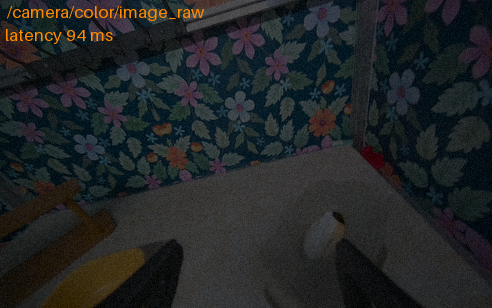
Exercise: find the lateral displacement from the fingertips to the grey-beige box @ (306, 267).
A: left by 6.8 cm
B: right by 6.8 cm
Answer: B: right by 6.8 cm
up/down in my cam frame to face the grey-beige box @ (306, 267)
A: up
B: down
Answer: B: down
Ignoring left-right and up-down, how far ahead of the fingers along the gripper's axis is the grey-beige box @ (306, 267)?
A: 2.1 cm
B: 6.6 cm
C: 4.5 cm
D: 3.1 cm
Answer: B: 6.6 cm
